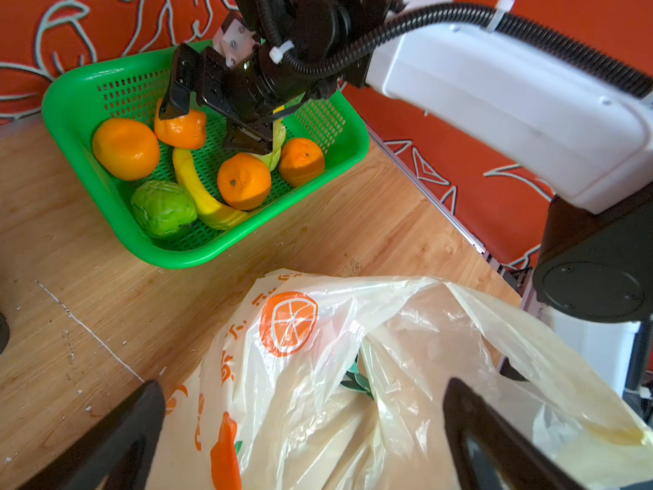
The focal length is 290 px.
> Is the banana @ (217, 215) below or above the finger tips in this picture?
Above.
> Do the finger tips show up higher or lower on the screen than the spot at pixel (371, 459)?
Higher.
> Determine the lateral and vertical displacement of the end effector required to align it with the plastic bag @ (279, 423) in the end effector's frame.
1.4 cm left; 12.1 cm down.
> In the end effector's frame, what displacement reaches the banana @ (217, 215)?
10.8 cm left; 6.6 cm down; 29.1 cm forward.
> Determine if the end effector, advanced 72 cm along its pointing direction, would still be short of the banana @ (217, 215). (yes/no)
No.
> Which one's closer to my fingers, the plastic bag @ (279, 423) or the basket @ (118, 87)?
The plastic bag.
